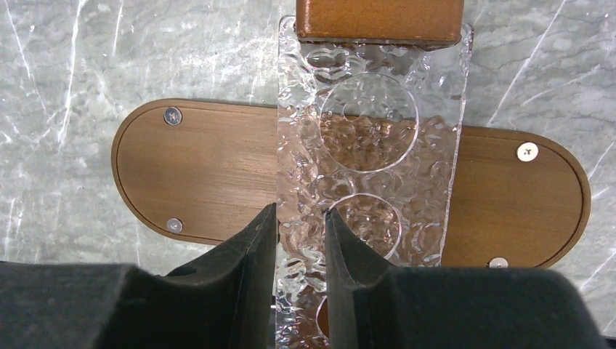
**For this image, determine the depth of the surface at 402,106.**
Approximately 127 mm.

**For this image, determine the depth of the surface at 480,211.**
Approximately 197 mm.

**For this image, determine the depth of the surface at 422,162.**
Approximately 131 mm.

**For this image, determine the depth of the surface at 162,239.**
Approximately 264 mm.

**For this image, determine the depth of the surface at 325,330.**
Approximately 153 mm.

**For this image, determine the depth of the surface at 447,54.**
Approximately 120 mm.

